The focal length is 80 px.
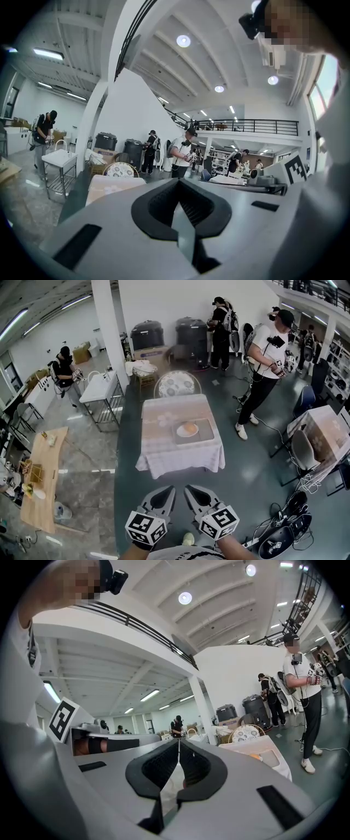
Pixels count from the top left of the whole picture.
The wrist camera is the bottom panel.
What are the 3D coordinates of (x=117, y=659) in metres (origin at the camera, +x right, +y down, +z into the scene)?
(-1.314, -0.862, 1.465)

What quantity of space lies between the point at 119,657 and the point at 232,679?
3.430m

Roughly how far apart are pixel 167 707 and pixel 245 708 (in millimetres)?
4879

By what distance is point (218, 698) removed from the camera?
2.946 metres

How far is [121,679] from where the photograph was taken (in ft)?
6.997

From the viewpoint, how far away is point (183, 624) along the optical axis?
403.8 centimetres

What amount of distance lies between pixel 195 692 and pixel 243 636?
735.0 centimetres

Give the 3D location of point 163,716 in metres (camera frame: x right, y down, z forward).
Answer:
(-1.059, 1.273, 6.166)

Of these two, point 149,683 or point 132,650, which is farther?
point 149,683

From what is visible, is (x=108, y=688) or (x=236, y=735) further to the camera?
(x=108, y=688)

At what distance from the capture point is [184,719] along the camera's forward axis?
5.699m

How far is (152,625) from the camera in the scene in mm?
2338

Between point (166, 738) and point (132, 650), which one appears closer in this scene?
point (132, 650)

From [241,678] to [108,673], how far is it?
4.045m

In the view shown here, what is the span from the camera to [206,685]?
3252 mm

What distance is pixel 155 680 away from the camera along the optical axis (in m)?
2.803

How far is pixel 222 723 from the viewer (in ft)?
6.754

